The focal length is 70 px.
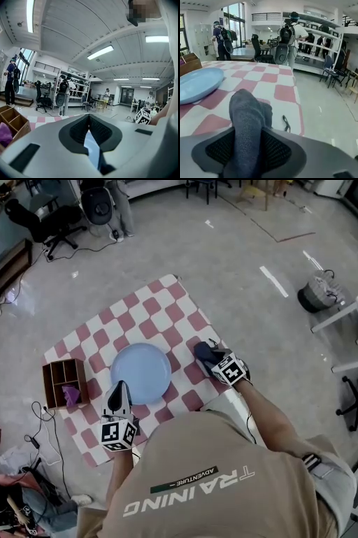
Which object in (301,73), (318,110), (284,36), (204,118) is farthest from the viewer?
(301,73)

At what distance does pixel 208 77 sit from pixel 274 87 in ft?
0.944

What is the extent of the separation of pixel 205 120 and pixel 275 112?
0.525ft

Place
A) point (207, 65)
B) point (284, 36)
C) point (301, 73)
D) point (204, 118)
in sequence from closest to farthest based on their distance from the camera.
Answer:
point (204, 118) → point (207, 65) → point (284, 36) → point (301, 73)

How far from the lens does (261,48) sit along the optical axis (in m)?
2.554

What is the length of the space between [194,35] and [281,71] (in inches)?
133.37

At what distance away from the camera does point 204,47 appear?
2.076 metres

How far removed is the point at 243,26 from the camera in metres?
4.876

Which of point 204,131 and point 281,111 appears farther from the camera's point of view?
point 281,111

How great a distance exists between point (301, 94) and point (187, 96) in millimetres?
1813

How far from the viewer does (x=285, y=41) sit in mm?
994

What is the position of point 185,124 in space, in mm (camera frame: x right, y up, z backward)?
(-182, -82, -90)

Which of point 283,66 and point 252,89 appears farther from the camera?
point 283,66

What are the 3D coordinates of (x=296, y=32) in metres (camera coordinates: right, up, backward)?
(0.581, 1.074, -1.259)

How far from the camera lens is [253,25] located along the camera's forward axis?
507.2cm

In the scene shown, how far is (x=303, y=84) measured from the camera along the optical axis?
205.7 cm

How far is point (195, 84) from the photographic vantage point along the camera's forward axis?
0.705 feet

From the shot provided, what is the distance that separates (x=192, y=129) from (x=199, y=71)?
31.4cm

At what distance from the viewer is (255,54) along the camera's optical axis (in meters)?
2.255

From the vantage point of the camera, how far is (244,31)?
511.3cm

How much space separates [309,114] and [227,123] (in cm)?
142.6

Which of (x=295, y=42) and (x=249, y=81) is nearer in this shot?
(x=249, y=81)

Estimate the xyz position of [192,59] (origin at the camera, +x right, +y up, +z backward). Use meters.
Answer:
(-0.507, 0.217, -0.321)
